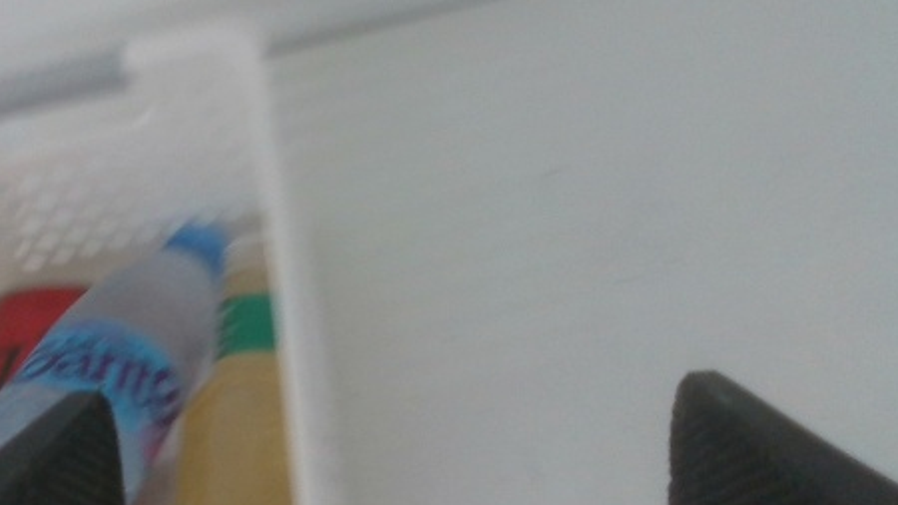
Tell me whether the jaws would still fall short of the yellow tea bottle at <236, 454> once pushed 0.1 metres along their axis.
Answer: Yes.
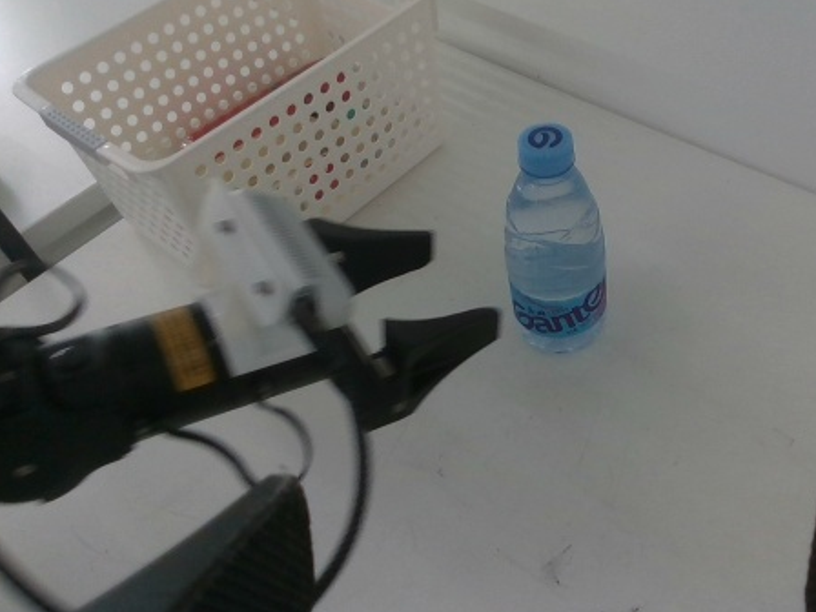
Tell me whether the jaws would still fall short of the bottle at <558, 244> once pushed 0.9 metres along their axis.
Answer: No.
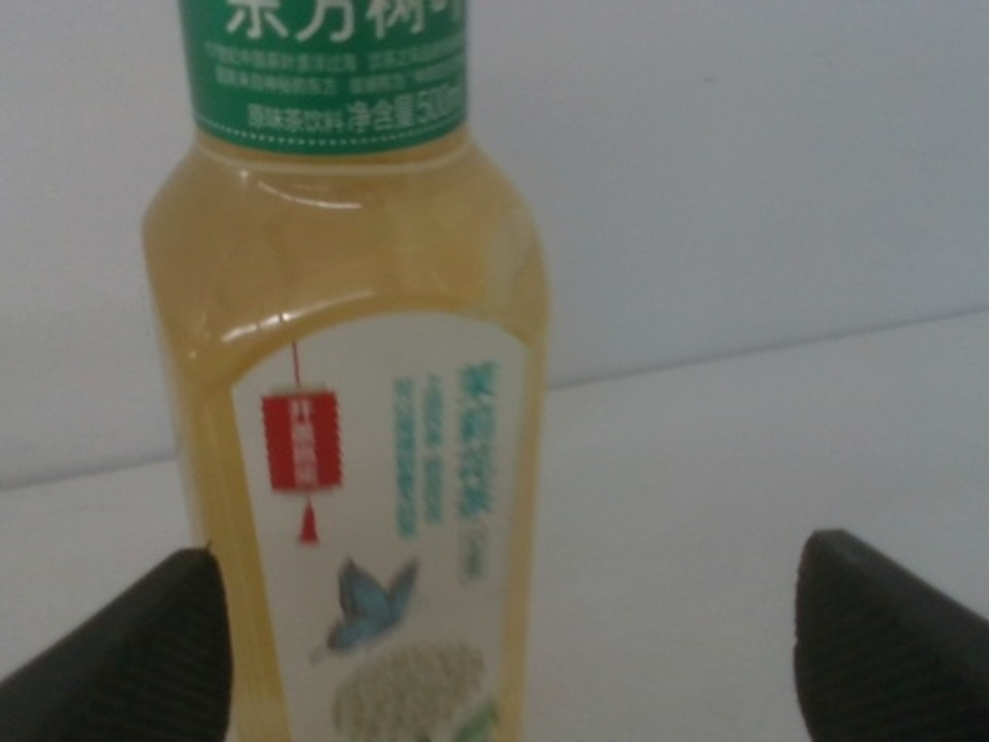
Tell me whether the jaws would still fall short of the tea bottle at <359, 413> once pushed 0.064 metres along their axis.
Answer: No.
